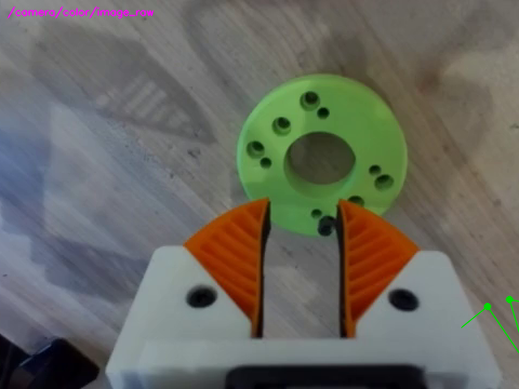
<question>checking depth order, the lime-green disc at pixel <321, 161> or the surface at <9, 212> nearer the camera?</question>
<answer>The lime-green disc at pixel <321, 161>.</answer>
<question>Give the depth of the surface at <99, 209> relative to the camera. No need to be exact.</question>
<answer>About 0.26 m.</answer>
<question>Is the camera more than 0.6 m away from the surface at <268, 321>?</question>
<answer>No.</answer>
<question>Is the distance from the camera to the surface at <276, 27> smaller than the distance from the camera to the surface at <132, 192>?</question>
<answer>Yes.</answer>
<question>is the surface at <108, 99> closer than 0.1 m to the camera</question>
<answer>No.</answer>
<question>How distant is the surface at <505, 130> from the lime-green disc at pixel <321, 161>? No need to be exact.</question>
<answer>About 0.10 m.</answer>
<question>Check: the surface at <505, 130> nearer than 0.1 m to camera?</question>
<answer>No.</answer>
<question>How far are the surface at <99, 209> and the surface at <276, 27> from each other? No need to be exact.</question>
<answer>About 0.16 m.</answer>
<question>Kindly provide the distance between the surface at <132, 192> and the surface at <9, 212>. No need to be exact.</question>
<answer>About 0.09 m.</answer>
